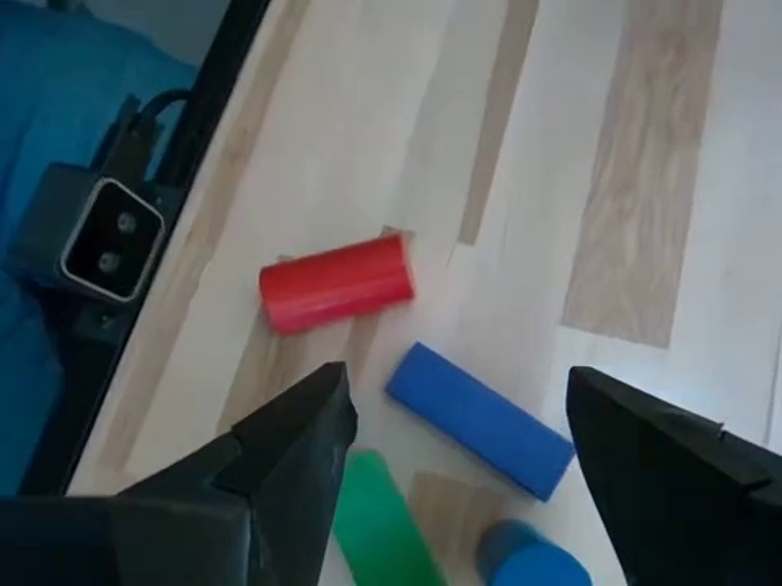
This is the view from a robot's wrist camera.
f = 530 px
- Moving the gripper left: does that take it away from the red cylinder?
= No
- As seen in the frame, should the green block at (377, 531) be carried up or down to reach the red cylinder?
= up
- left or right: the green block at (377, 531) position relative to gripper in the image?
= left
